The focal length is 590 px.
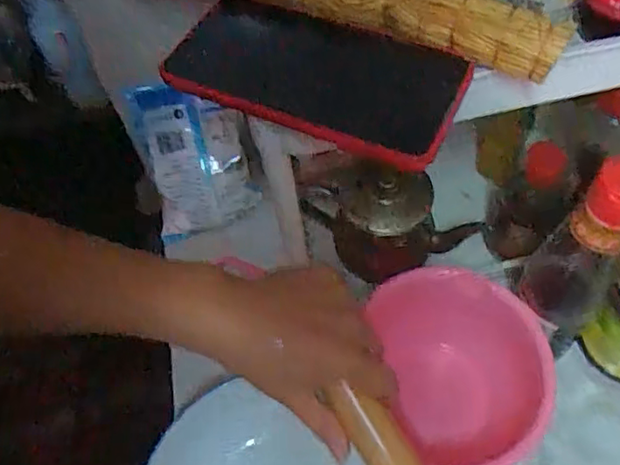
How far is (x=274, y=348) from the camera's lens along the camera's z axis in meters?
0.34

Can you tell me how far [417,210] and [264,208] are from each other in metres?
0.18

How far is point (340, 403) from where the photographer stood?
14.00 inches

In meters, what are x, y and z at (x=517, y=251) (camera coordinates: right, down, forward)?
(0.203, 0.018, 0.565)

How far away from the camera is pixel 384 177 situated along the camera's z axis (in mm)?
492

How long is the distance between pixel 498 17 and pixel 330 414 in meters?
0.24

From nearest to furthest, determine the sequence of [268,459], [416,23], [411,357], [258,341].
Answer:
[416,23] < [258,341] < [268,459] < [411,357]

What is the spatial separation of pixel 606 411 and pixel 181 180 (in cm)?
44.4

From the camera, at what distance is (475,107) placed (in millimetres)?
337

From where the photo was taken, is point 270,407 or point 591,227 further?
point 270,407

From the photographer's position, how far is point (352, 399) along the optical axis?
0.35 m

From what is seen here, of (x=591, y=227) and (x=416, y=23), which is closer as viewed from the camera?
(x=416, y=23)

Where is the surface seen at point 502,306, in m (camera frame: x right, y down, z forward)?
(0.162, 0.061, 0.490)

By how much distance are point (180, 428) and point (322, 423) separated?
0.17 m

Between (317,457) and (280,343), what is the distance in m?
0.19

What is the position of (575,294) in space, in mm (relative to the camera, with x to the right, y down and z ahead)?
(220, 50, 478)

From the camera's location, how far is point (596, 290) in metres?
0.46

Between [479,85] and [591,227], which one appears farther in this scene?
[591,227]

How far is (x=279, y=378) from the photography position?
354 millimetres

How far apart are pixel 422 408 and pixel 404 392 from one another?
2.4 cm

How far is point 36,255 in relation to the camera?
338mm

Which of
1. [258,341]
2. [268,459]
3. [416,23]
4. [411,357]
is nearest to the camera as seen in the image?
[416,23]

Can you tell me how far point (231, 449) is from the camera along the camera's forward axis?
0.49 meters
